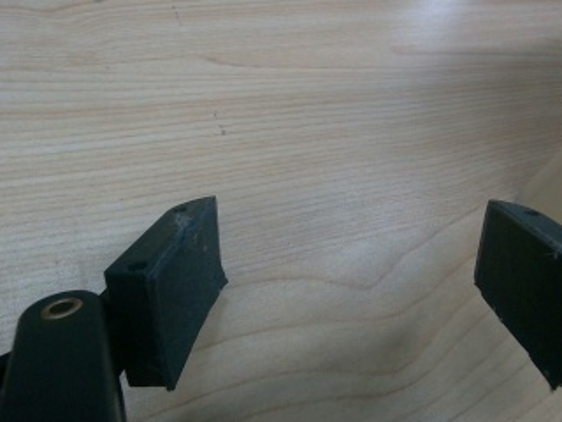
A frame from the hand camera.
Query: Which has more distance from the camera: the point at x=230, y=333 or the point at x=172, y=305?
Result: the point at x=230, y=333
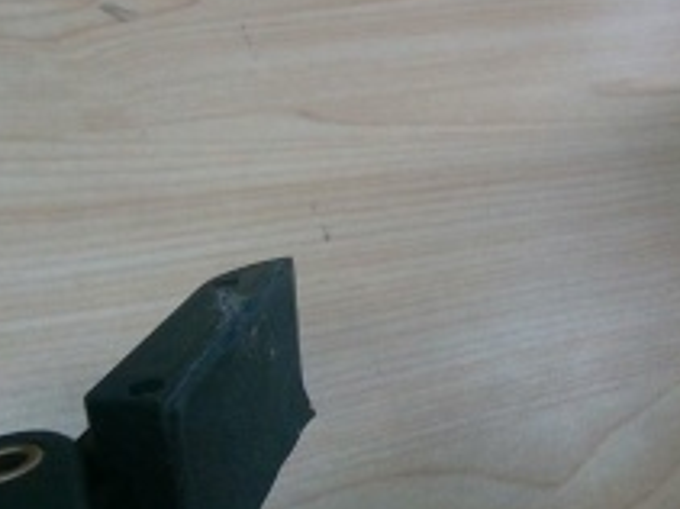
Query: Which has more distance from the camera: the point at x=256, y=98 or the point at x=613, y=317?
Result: the point at x=256, y=98
